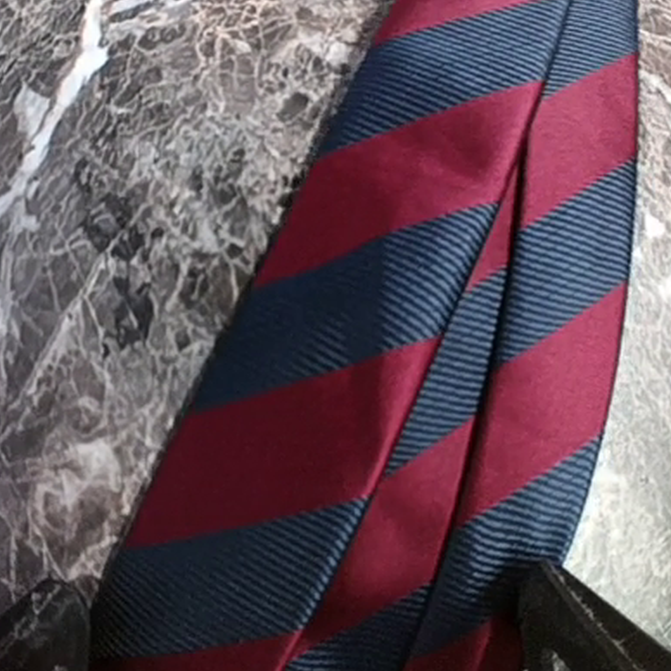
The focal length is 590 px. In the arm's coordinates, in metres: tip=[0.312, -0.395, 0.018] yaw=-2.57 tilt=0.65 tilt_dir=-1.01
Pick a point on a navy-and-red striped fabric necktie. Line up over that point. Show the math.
Navy-and-red striped fabric necktie: at (381, 453)
Spot straight below the gripper: (305, 610)
Gap right in the image ≈ 0.013 m
Gap up in the image ≈ 0.028 m
Image right, in the arm's axes = (cos(yaw), sin(yaw)) = (cos(-2.57), sin(-2.57)) = (-0.841, -0.541)
Image up, in the arm's axes = (-sin(yaw), cos(yaw)) = (0.541, -0.841)
Move = gap right * image right + gap up * image up = 0.013 * (-0.841, -0.541) + 0.028 * (0.541, -0.841) = (0.004, -0.031) m
Target = tip + move = (0.312, -0.395) + (0.004, -0.031) = (0.316, -0.426) m
Length of the move = sqrt(0.004^2 + (-0.031)^2) = 0.031 m
Lined up before moving (within 0.02 m)? 0.031 >= 0.02, so no
